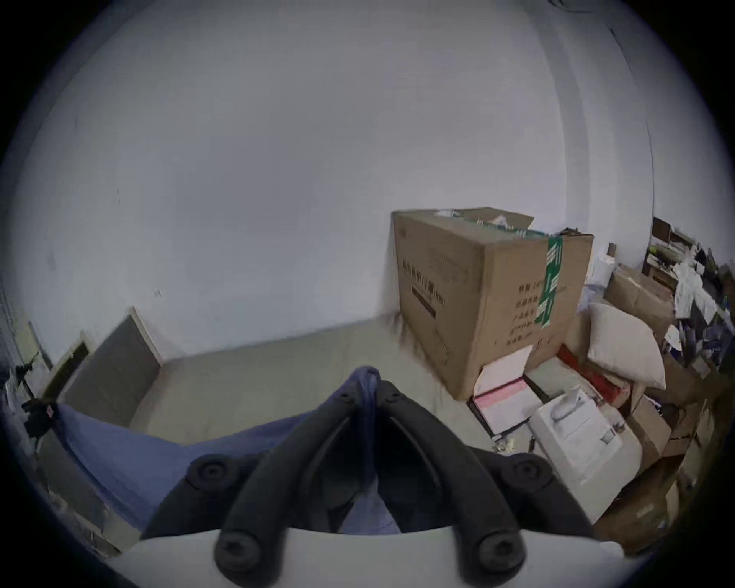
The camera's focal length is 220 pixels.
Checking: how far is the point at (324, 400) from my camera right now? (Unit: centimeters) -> About 67.4 centimeters.
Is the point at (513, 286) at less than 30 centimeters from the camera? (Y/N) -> N.
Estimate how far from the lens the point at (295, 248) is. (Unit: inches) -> About 34.9 inches.
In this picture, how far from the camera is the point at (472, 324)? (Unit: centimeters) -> About 48.5 centimeters.
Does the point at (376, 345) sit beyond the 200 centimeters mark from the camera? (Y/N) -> N.
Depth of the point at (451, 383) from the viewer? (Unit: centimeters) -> About 62.8 centimeters.
